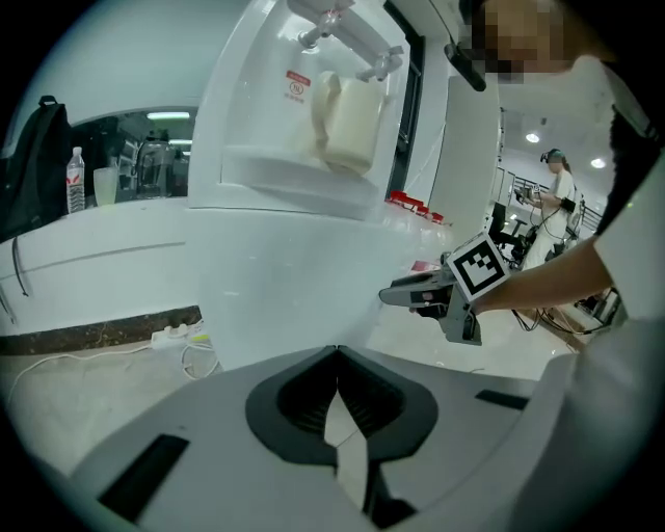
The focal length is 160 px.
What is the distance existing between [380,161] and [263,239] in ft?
0.774

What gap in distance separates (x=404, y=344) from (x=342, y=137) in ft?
2.138

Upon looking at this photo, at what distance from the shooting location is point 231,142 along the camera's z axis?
103 mm

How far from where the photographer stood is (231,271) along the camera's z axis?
155mm

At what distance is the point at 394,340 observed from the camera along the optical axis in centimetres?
55.5

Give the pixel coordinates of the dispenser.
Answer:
(280,260)

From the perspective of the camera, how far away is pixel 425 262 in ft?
2.438

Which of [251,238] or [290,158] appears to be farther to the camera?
[251,238]

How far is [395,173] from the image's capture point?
1219 mm

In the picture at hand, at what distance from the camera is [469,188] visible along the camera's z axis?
2.722 ft

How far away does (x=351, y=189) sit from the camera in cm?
18.8

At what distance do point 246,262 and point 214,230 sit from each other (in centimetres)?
4.9

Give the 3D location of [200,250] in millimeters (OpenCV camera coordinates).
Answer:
(-134, -16, 128)

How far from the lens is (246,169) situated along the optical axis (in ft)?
0.384

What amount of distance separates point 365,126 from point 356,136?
0.055ft

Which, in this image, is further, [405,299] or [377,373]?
[405,299]

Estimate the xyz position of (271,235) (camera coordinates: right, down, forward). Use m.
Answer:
(-0.071, -0.036, 0.168)

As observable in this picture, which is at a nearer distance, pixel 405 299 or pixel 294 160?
pixel 294 160
